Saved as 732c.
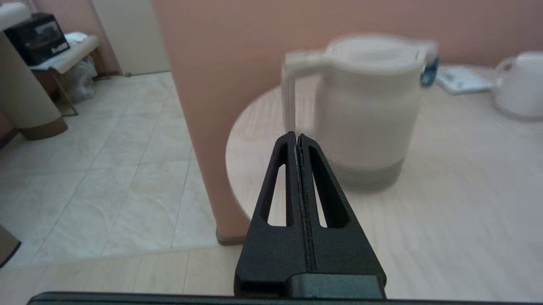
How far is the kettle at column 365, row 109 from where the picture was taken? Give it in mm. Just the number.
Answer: 333
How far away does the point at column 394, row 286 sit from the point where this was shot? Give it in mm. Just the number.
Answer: 305
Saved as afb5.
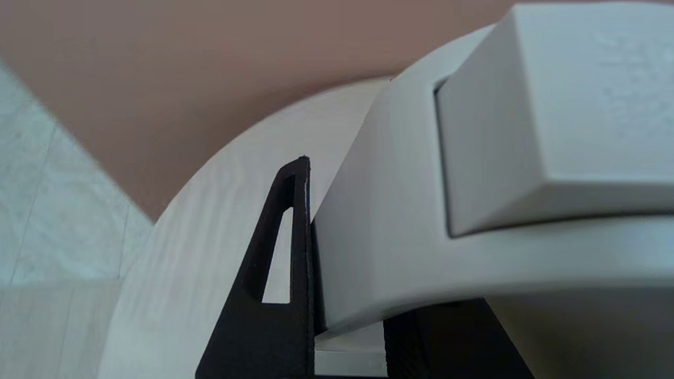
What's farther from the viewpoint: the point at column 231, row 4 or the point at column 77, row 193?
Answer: point at column 77, row 193
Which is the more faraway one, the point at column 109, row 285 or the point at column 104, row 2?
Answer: point at column 109, row 285
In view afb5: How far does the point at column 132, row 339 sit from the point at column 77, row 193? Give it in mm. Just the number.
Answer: 1115
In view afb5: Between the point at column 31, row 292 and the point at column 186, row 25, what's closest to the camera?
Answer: point at column 186, row 25
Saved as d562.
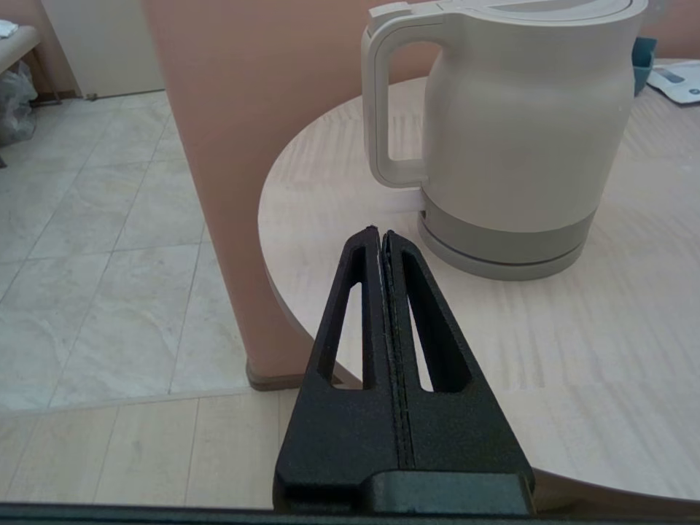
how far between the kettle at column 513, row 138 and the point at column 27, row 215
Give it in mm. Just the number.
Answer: 2020
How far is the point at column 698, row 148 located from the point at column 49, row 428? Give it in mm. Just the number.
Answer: 1389
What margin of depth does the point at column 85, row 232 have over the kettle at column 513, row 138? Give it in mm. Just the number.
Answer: 1402
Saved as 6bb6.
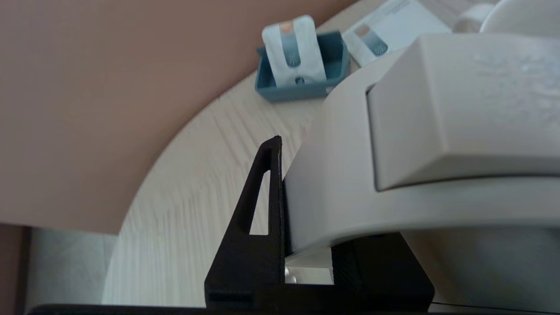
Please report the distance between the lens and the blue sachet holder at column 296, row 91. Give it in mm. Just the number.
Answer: 427
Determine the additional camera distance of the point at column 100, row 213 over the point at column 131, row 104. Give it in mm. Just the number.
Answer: 196
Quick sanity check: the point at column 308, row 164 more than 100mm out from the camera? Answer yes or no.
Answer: No
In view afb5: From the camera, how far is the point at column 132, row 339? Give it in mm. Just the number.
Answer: 356
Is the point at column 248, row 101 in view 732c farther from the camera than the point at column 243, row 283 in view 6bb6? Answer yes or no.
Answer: Yes
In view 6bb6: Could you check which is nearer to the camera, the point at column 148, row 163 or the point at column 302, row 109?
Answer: point at column 302, row 109
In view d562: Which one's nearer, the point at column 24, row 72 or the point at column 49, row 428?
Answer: point at column 49, row 428
